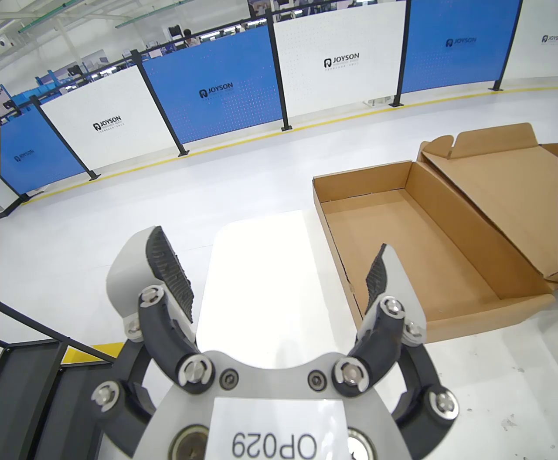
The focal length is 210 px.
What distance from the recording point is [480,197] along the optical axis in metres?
0.305

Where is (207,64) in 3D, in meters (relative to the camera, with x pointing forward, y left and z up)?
(1.976, 0.603, 1.662)

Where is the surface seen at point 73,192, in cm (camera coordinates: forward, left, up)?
(246.3, 243.9, 51.2)

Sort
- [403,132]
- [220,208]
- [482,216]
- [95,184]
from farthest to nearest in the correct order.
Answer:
[95,184] → [403,132] → [220,208] → [482,216]

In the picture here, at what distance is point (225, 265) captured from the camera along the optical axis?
1.266 ft

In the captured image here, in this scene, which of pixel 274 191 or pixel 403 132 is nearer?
pixel 274 191

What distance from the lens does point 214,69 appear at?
6.608 feet

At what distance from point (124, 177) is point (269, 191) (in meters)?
1.917

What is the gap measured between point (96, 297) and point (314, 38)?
2.878m

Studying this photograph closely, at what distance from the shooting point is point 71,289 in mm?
1434

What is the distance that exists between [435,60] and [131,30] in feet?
12.466

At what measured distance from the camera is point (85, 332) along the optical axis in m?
1.202

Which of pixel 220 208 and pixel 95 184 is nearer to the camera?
pixel 220 208

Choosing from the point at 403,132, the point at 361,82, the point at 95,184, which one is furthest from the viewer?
the point at 95,184

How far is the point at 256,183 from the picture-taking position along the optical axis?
183.1 cm

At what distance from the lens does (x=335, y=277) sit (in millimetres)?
329

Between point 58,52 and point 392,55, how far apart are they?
433.9cm

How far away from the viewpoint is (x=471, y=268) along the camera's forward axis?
297 millimetres

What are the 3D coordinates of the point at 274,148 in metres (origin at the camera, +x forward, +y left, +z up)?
(2.201, -0.059, 0.898)

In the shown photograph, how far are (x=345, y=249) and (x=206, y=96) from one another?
97.17 inches

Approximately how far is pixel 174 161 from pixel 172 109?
0.564 m

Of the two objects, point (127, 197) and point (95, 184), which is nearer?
point (127, 197)

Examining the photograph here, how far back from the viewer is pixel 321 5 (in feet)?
5.534
